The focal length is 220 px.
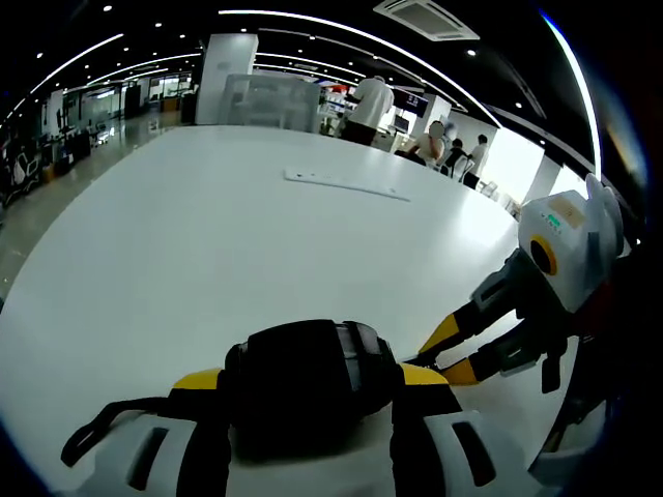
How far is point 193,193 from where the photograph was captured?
28.2 centimetres

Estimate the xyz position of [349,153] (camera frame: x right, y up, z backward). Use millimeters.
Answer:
(103, 376, -680)

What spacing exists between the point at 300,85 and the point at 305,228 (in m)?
0.944

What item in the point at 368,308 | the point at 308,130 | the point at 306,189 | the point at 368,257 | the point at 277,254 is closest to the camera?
the point at 368,308

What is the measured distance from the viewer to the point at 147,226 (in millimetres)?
209

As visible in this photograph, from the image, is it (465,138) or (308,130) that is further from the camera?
(465,138)

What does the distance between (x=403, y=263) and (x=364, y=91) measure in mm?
2924

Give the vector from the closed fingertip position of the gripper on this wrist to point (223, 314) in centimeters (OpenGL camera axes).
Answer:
(-8.1, 1.8, -4.7)

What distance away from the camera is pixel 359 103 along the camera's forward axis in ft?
7.300

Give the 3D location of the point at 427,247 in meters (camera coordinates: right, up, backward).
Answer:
(0.174, 0.026, -0.325)

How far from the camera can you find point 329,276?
224mm

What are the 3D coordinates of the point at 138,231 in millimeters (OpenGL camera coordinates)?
(-219, 40, -198)

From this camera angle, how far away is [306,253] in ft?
0.793

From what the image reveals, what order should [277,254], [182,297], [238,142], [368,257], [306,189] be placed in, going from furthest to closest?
[238,142]
[306,189]
[368,257]
[277,254]
[182,297]

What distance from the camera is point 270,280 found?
0.202 metres

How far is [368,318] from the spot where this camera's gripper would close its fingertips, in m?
0.091

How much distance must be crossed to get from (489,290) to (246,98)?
1.113 m

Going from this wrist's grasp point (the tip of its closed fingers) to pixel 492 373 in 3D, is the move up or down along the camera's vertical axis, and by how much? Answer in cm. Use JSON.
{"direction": "down", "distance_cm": 2.3}

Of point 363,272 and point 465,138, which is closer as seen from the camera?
point 363,272

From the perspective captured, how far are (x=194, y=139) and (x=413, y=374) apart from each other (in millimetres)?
731

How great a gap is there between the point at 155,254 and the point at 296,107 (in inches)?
38.27

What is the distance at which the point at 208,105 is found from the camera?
9.260ft

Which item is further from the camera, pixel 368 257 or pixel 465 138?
pixel 465 138

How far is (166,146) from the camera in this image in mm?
433

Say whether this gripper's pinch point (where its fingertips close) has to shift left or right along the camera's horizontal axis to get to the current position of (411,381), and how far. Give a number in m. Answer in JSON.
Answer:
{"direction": "right", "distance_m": 0.038}

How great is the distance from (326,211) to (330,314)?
0.180 m

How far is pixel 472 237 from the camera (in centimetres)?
44.0
